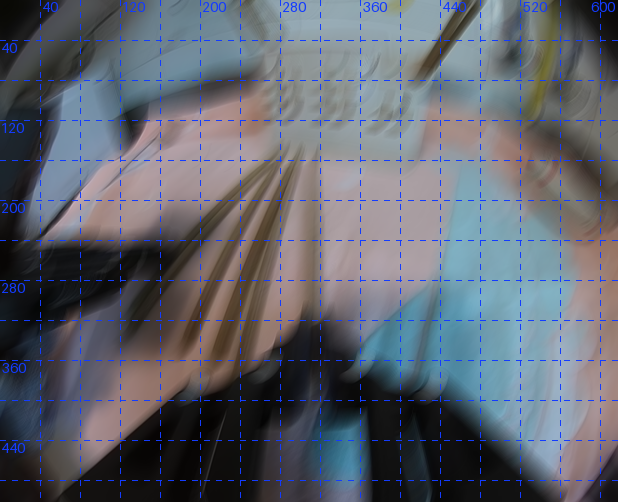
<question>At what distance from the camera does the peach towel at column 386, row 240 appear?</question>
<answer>0.169 m.</answer>
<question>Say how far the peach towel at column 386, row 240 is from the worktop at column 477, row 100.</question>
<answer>0.345 m.</answer>
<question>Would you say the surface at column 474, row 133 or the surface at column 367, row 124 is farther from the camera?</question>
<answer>The surface at column 474, row 133.</answer>
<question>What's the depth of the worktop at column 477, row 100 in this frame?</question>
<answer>0.248 m.</answer>
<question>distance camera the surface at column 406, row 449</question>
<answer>0.041 m.</answer>
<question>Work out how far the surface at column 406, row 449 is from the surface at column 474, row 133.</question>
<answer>0.443 m.</answer>
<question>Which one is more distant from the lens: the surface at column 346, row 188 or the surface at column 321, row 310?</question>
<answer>The surface at column 346, row 188.</answer>
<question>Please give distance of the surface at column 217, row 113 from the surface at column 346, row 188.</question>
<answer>0.326 m.</answer>
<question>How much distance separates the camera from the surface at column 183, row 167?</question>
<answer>0.277 m.</answer>
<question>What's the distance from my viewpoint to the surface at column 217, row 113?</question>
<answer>0.358 m.</answer>
